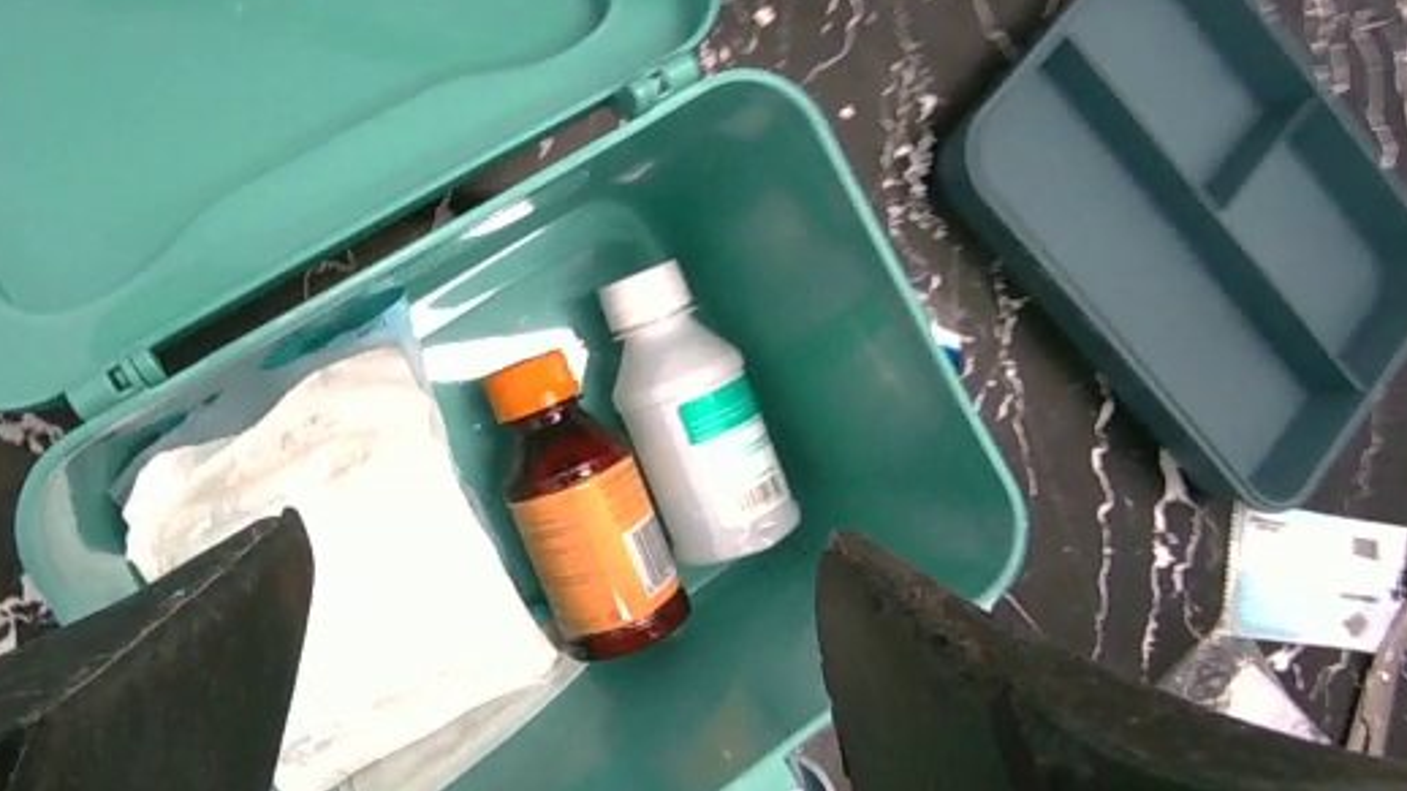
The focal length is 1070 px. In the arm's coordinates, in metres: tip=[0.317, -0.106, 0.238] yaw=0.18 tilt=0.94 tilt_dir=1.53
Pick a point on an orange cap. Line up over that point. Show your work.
Orange cap: at (531, 387)
Spot straight below the gripper: (404, 495)
Gap right in the image ≈ 0.043 m
Gap up in the image ≈ 0.033 m
Image right, in the arm's axes = (cos(yaw), sin(yaw)) = (cos(0.18), sin(0.18)) = (0.984, 0.179)
Image up, in the arm's axes = (-sin(yaw), cos(yaw)) = (-0.179, 0.984)
Move = gap right × image right + gap up × image up = 0.043 × (0.984, 0.179) + 0.033 × (-0.179, 0.984) = (0.036, 0.040) m
Goal = tip + move = (0.317, -0.106) + (0.036, 0.040) = (0.353, -0.066) m
Distance to move = √(0.036² + 0.040²) = 0.054 m
Already lined up (within 0.02 m)? 0.054 ≥ 0.02, so no
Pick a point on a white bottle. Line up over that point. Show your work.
White bottle: at (683, 395)
Spot straight below the gripper: (404, 495)
Gap right in the image ≈ 0.091 m
Gap up in the image ≈ 0.030 m
Image right, in the arm's axes = (cos(yaw), sin(yaw)) = (cos(0.18), sin(0.18)) = (0.984, 0.179)
Image up, in the arm's axes = (-sin(yaw), cos(yaw)) = (-0.179, 0.984)
Move = gap right × image right + gap up × image up = 0.091 × (0.984, 0.179) + 0.030 × (-0.179, 0.984) = (0.084, 0.046) m
Goal = tip + move = (0.317, -0.106) + (0.084, 0.046) = (0.401, -0.060) m
Distance to move = √(0.084² + 0.046²) = 0.096 m
Already lined up (within 0.02 m)? 0.096 ≥ 0.02, so no
